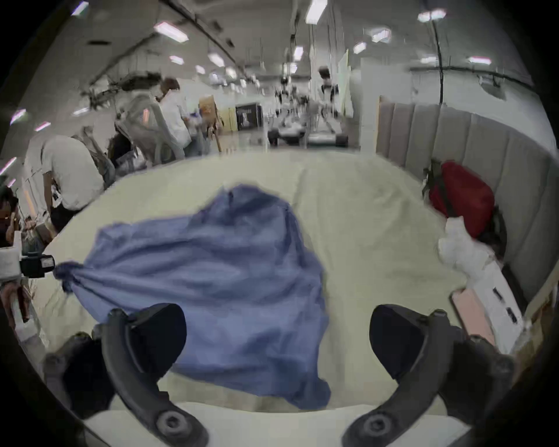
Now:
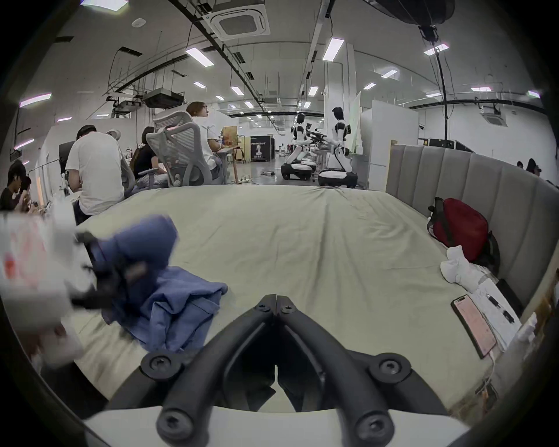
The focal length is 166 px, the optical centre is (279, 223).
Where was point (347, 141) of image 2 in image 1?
[336, 102]
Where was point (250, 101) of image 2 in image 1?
[232, 70]
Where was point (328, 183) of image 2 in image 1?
[317, 146]
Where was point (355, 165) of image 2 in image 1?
[345, 128]
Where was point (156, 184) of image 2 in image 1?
[136, 169]
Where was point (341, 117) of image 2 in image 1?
[327, 76]
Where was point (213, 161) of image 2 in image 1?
[188, 136]
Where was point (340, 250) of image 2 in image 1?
[310, 224]
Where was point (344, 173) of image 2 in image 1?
[333, 134]
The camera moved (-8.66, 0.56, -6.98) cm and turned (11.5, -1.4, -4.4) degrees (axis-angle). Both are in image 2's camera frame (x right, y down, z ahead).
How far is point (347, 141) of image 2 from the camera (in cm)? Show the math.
Match in image 1: (336, 102)
Lens distortion: too large to triangulate
Depth by eye ≈ 281.5 cm
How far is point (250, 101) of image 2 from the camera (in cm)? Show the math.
Match in image 1: (232, 70)
Lens distortion: too large to triangulate
Depth by eye ≈ 639.7 cm
